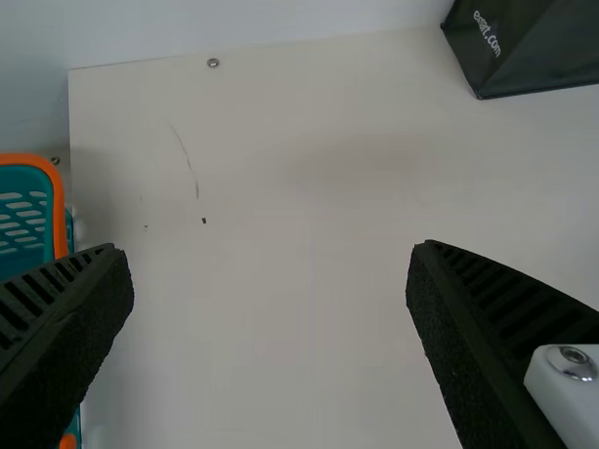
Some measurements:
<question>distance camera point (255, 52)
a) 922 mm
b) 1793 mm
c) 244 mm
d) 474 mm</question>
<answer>d) 474 mm</answer>
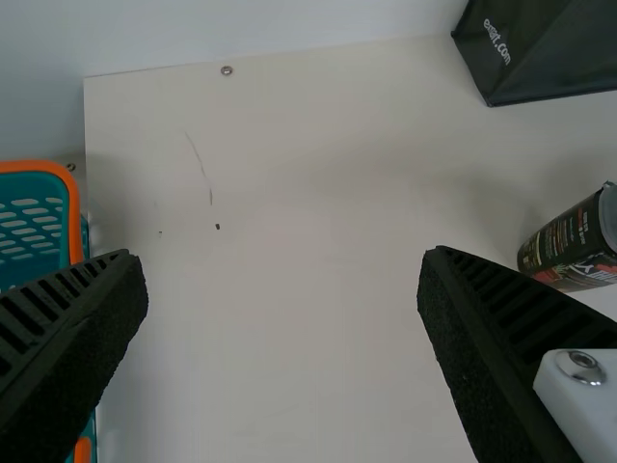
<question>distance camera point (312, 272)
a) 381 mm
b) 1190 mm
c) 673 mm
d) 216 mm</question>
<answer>a) 381 mm</answer>
